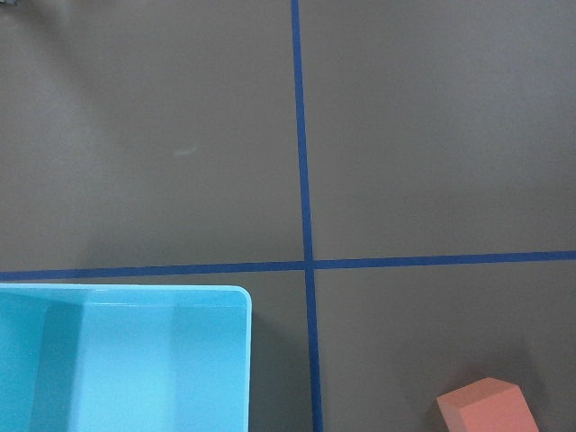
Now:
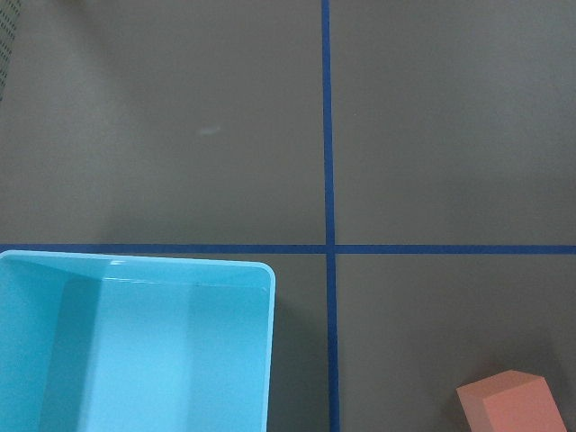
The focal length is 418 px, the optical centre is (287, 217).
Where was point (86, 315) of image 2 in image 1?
[69, 341]
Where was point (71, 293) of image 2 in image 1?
[53, 320]
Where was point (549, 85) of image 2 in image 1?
[518, 93]
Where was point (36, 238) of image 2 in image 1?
[16, 266]
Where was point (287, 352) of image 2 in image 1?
[269, 369]
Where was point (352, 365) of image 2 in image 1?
[333, 379]
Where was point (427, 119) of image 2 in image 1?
[400, 132]
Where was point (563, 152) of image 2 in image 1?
[533, 160]
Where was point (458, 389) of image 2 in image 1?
[438, 398]
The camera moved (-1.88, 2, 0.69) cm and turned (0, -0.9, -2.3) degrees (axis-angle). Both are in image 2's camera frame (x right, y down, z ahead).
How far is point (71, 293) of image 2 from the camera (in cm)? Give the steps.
Match in image 1: (53, 320)
Lens distortion: small
Corrected for the turn = (53, 320) rotated by (0, 0.9, 2.3) degrees = (58, 310)
Disparity in y = 310 - 293 = 17 px
Pixels from centre = 310 - 217 = 93 px
Depth = (focal length · move down - pixels from centre · move ahead) / disparity = (418 · 2 - 93 · 0.69) / 17 = (836 - 64.17) / 17 = 771.83 / 17 = 45.4 cm
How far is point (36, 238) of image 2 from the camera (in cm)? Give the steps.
Match in image 1: (16, 266)
Lens distortion: small
Corrected for the turn = (16, 266) rotated by (0, 0.9, 2.3) degrees = (24, 255)
Disparity in y = 255 - 238 = 17 px
Pixels from centre = 255 - 217 = 38 px
Depth = (focal length · move down - pixels from centre · move ahead) / disparity = (418 · 2 - 38 · 0.69) / 17 = (836 - 26.22) / 17 = 809.78 / 17 = 47.6 cm
